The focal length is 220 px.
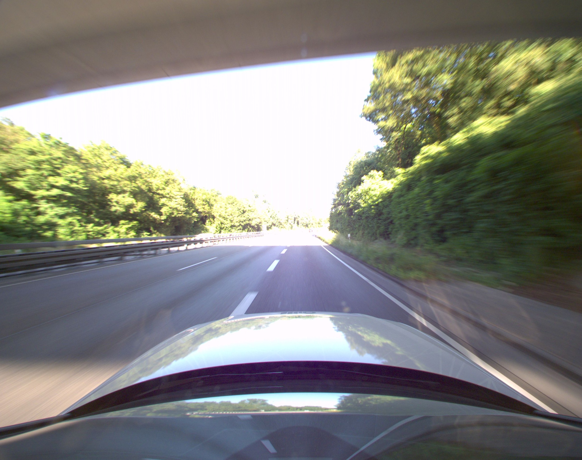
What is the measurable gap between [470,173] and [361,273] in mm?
4690

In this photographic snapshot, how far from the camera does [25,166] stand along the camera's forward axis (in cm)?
2343

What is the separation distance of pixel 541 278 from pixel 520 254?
735 mm

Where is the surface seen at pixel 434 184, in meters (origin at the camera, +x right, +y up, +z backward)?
(6.68, 2.10, -10.43)

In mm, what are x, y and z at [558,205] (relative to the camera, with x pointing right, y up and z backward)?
(6400, 564, -5296)

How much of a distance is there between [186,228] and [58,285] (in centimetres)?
5718

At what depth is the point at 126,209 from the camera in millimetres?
36291

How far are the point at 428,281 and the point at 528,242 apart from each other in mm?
2756

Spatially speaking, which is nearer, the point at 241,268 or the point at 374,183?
the point at 241,268

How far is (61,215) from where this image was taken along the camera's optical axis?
26184 mm

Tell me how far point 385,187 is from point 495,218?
386 inches

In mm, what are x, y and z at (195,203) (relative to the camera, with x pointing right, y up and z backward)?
(-26070, 6599, -57281)

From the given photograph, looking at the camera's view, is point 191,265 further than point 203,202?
No

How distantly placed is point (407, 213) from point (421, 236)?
1877 millimetres

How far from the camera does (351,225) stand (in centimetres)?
2796

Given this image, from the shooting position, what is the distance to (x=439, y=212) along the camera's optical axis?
29.8 ft

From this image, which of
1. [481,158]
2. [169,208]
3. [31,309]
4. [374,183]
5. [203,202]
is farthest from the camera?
[203,202]

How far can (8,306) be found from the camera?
14.9 feet

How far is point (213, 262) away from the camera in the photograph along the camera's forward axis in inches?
409

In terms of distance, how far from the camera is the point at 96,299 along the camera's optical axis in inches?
194

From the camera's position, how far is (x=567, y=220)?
18.1ft

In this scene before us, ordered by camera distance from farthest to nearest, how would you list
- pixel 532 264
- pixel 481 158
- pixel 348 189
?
pixel 348 189 > pixel 481 158 > pixel 532 264
